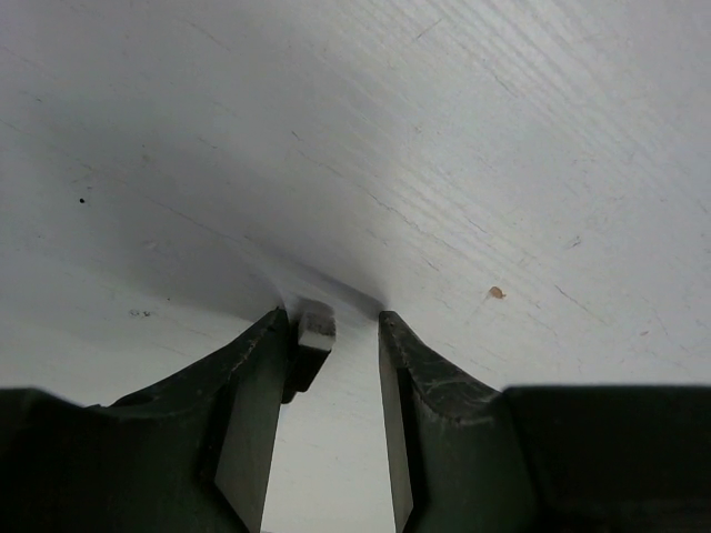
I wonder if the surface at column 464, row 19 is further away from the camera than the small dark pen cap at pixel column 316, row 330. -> No
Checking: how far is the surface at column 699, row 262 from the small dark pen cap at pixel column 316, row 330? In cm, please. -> ~13.5 cm
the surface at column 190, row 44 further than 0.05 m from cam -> Yes
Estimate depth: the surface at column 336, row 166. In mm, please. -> Around 116 mm.
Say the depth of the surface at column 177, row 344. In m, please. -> Maybe 0.153 m.
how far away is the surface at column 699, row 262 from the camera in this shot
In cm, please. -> Approximately 15.0 cm.
